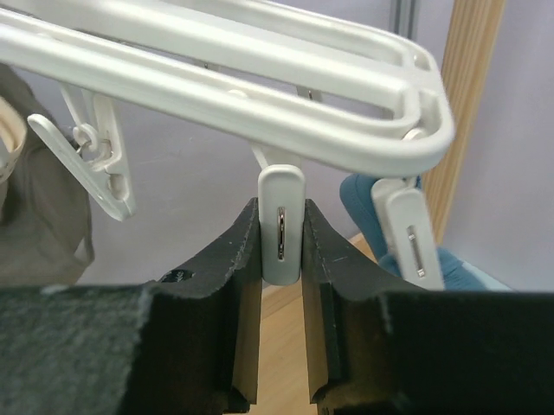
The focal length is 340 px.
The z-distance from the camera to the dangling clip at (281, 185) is 4.3 inches.
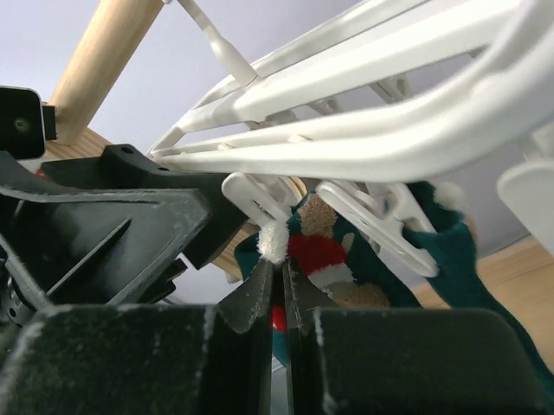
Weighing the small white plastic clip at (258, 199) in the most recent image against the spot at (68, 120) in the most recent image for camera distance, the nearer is the small white plastic clip at (258, 199) in the most recent image.
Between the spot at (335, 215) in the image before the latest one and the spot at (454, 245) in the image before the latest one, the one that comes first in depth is the spot at (454, 245) in the image before the latest one.
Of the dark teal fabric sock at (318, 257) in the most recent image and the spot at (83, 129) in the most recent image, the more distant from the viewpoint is the spot at (83, 129) in the most recent image.
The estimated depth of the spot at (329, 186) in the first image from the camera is 23.7 inches.
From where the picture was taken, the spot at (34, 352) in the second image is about 1.3 inches away.
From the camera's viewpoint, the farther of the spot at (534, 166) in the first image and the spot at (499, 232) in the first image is the spot at (499, 232) in the first image.
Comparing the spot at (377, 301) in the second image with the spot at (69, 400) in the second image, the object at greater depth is the spot at (377, 301) in the second image.
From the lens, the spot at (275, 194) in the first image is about 4.3 inches away.
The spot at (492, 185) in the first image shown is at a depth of 18.2 inches.
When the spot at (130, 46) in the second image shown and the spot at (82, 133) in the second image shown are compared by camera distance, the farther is the spot at (82, 133) in the second image shown.
